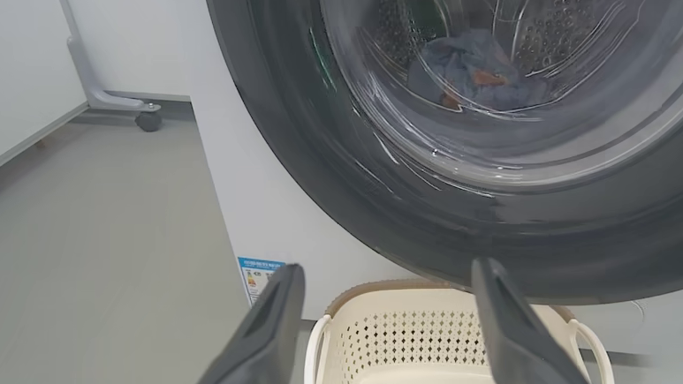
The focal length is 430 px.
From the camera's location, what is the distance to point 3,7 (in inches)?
35.28

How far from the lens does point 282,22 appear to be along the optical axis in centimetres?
37.3

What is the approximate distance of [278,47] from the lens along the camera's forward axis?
1.255 feet

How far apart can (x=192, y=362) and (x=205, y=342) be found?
0.029 m

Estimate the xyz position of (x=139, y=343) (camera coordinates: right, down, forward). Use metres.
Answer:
(-0.253, 0.191, 0.550)

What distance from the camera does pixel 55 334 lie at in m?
0.544

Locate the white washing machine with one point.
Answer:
(255, 185)

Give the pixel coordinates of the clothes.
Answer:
(472, 70)

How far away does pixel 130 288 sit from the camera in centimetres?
61.3

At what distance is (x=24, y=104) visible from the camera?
961 millimetres

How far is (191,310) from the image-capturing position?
0.596 m

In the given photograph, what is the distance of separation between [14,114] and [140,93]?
0.268 metres

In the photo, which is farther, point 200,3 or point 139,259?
point 139,259

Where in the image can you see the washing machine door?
(609, 239)

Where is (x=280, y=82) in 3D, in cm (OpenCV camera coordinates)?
(-5.2, -9.6, 39.4)

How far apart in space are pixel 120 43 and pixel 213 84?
76.9cm

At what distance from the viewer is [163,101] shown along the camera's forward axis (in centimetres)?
110.8

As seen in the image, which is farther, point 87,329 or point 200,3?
point 87,329

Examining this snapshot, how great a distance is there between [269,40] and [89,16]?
0.870 m
